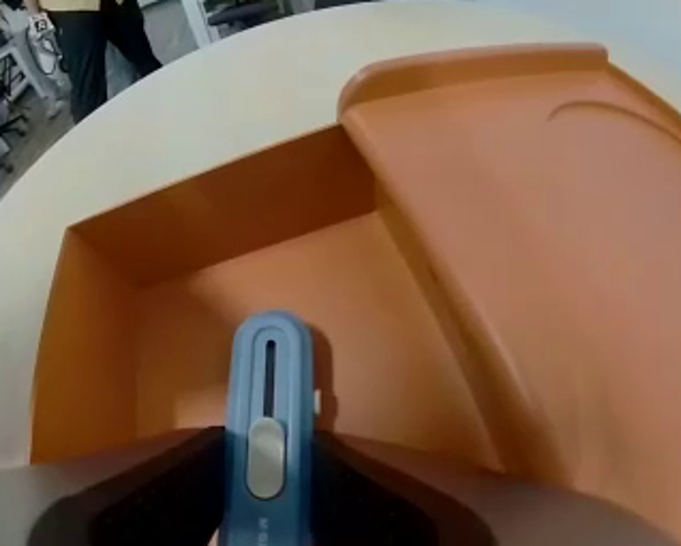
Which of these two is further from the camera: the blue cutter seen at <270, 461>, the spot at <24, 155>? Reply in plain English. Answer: Of the blue cutter seen at <270, 461> and the spot at <24, 155>, the more remote from the camera is the spot at <24, 155>.
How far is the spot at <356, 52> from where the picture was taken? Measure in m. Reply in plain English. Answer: The distance from the camera to the spot at <356, 52> is 0.314 meters.
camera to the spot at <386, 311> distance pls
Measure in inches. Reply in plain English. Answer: The distance from the camera to the spot at <386, 311> is 5.4 inches.
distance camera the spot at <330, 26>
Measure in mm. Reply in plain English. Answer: The spot at <330, 26> sits 373 millimeters from the camera.
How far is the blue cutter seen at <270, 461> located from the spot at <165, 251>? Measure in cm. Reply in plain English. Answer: The direct distance between the blue cutter seen at <270, 461> and the spot at <165, 251> works out to 10.2 centimeters.
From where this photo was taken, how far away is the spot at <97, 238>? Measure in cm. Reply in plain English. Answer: The camera sees the spot at <97, 238> at a depth of 11.5 centimeters.
